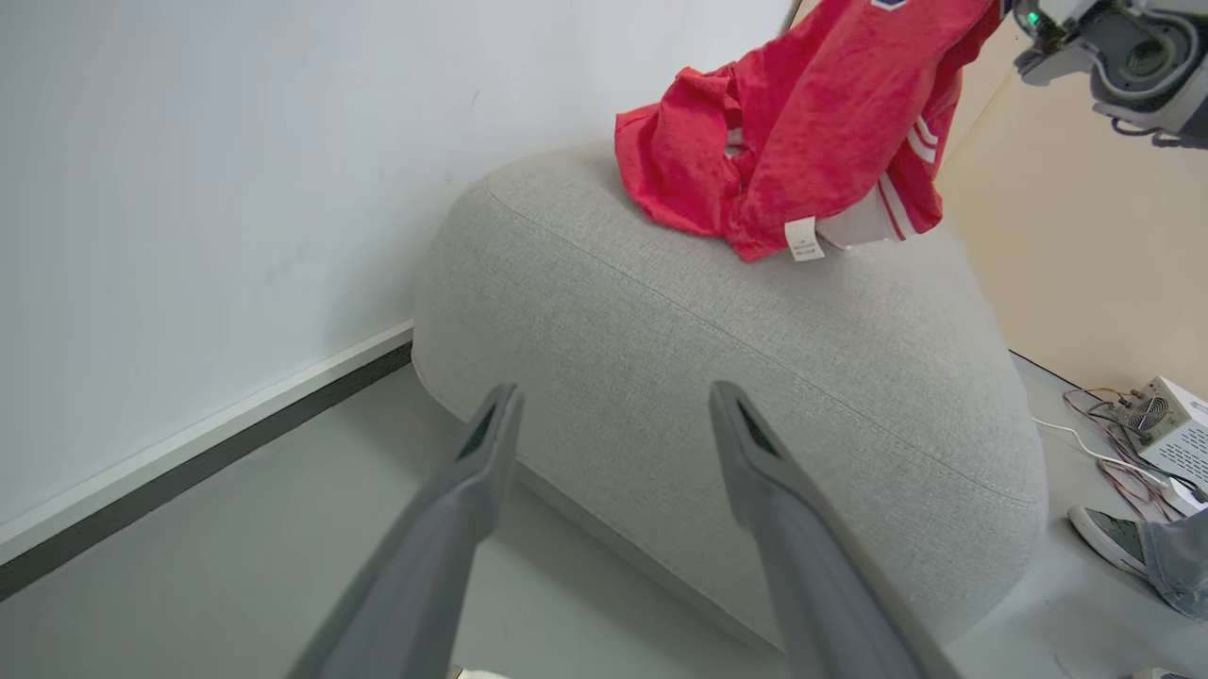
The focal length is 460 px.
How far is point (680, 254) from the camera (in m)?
0.364
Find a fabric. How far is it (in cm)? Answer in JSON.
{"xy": [836, 97], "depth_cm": 30.6}
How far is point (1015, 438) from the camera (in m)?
0.327
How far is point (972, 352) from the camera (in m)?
0.374
